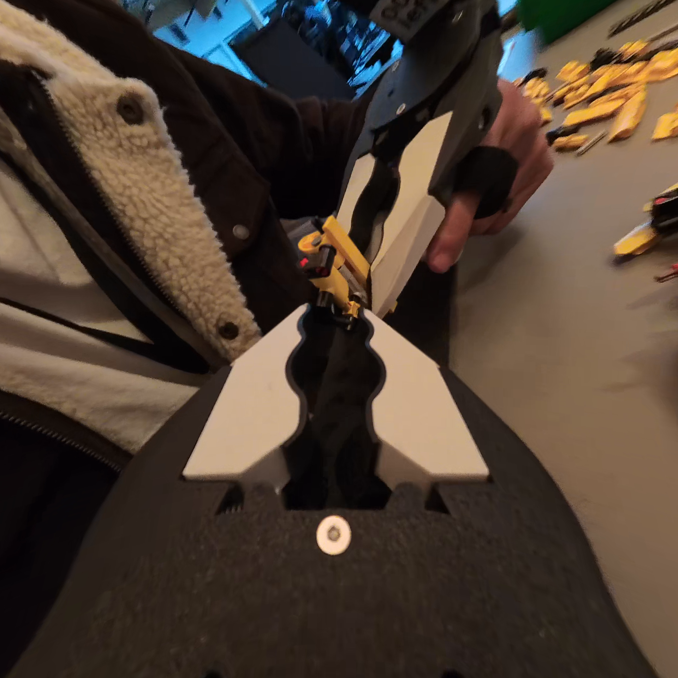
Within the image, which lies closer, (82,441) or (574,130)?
(82,441)

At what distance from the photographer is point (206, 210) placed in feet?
0.821

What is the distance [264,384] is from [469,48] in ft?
0.562

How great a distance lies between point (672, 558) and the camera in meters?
0.105

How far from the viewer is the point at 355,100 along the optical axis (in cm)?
34.1

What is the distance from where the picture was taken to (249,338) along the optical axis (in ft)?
0.748

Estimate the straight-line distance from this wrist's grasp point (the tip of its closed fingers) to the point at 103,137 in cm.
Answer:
19.4

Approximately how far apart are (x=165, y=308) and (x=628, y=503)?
29.1 cm

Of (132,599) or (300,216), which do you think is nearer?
(132,599)

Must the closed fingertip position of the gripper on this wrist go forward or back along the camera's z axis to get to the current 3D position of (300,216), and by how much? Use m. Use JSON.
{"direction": "forward", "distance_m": 0.246}

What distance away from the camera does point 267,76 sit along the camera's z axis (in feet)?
2.850

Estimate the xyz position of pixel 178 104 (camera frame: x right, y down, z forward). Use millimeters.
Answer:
(-141, -206, 250)

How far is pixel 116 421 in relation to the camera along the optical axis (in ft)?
0.651

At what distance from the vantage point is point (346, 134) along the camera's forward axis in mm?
341

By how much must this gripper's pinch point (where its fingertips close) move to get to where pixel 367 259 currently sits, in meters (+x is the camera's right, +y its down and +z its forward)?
(0.018, -0.034, 0.021)

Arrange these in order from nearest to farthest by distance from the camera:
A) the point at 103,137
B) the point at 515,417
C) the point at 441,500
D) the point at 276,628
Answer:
1. the point at 276,628
2. the point at 441,500
3. the point at 515,417
4. the point at 103,137

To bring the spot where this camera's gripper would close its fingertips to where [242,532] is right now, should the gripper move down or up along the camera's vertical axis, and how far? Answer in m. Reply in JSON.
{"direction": "down", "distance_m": 0.049}

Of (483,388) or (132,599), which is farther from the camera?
(483,388)

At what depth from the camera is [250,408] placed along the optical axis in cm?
7.9

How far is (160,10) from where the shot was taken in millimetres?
4389

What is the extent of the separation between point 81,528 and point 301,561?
0.191 metres

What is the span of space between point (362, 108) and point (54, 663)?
1.400ft

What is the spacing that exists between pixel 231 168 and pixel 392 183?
18.0 cm

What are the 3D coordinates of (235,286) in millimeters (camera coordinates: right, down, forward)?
(-80, -41, 218)

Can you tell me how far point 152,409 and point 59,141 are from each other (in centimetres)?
18.5

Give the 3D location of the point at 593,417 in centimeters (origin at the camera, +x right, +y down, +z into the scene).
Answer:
(12.6, 3.9, 14.0)

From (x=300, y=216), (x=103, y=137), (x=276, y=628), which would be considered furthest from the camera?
(x=300, y=216)
